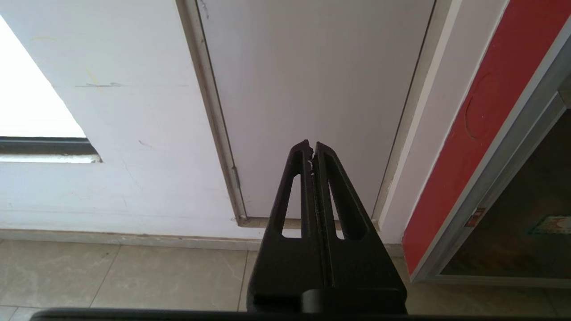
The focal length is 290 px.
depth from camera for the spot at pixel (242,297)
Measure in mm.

1156 millimetres.

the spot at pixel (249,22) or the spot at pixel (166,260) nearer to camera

The spot at pixel (249,22).

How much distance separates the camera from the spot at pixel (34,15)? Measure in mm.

652 millimetres.

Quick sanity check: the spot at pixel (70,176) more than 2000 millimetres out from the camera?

No.

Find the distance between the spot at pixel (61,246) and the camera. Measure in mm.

1350 millimetres.

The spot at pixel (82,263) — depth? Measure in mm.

1288 millimetres.

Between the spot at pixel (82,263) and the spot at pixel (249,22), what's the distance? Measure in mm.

1287 millimetres.

